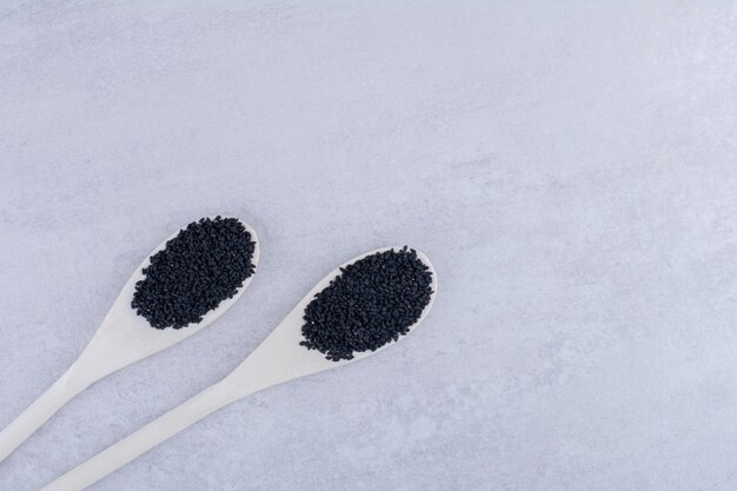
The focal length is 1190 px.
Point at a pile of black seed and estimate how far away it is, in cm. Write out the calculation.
Position in the image: (367, 304)
Edges: (303, 345), (426, 266)
Apparent span = √((426 - 303)² + (345 - 266)²) = 146 px
Physical span ≈ 5.6 cm
Distance = focal length · physical span / apparent span = 1190 · 5.6 / 146 = 45.6 cm
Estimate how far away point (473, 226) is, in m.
0.47
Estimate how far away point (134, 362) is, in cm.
46.4
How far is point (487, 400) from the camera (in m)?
0.47
